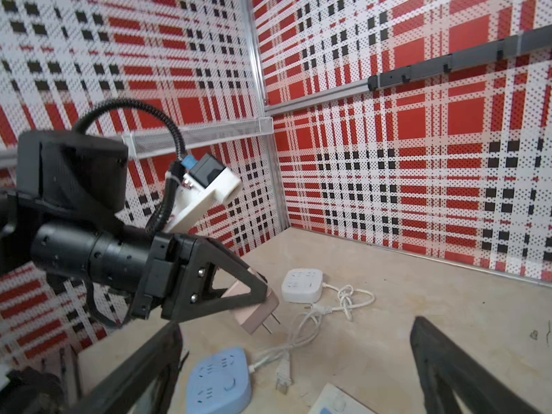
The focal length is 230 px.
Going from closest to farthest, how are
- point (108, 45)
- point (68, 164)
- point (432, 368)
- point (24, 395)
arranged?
point (432, 368)
point (68, 164)
point (24, 395)
point (108, 45)

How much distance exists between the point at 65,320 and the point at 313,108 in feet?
2.808

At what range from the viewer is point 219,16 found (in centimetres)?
75.3

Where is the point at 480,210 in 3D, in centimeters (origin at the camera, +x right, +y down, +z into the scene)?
(50.8, 0.8, 54.0)

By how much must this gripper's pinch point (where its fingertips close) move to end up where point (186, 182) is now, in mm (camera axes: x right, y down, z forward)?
(-101, -74, 156)

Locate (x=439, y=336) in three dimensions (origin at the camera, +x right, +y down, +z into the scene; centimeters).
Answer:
(5.9, 4.4, 8.1)

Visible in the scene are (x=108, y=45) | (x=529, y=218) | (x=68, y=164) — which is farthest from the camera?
(x=108, y=45)

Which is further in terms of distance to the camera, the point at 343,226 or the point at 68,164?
the point at 343,226

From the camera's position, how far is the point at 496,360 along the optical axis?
1.138 ft

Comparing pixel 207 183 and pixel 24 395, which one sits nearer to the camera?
pixel 207 183

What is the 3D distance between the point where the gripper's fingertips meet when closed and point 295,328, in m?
0.442

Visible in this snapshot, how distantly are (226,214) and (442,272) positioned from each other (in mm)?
678

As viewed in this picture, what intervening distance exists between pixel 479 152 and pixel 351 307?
17.47 inches

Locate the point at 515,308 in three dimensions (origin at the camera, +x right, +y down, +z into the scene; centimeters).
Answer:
(46.5, 18.4, 42.0)

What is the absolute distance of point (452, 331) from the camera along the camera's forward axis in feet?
1.337

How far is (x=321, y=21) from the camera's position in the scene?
65.0 centimetres

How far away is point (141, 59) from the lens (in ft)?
2.045

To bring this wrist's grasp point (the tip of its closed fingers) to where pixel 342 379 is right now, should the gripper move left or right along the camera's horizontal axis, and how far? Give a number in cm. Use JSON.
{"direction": "right", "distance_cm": 10.3}

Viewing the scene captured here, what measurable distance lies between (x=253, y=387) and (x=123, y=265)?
1.034 feet

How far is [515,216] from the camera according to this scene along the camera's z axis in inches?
19.53

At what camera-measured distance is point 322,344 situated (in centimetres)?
44.4

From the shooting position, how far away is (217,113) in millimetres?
783

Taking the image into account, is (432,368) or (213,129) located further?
(213,129)

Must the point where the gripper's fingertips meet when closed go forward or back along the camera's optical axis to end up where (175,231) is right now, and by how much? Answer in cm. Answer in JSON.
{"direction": "forward", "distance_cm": 13.9}

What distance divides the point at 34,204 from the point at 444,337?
295mm

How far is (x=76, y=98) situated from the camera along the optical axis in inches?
21.70

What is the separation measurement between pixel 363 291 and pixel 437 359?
509 mm
